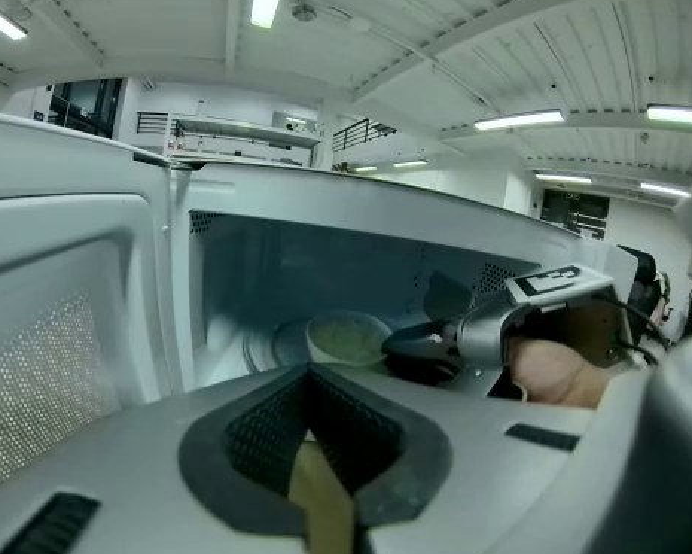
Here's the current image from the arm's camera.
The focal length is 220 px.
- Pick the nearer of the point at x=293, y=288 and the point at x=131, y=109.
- The point at x=293, y=288.
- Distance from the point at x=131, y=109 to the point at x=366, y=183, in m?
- 6.29 m.
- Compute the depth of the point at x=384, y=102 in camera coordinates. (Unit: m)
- 3.02 m.
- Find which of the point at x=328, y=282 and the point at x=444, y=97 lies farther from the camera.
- The point at x=444, y=97.
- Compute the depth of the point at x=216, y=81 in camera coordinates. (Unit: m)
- 2.13 m.
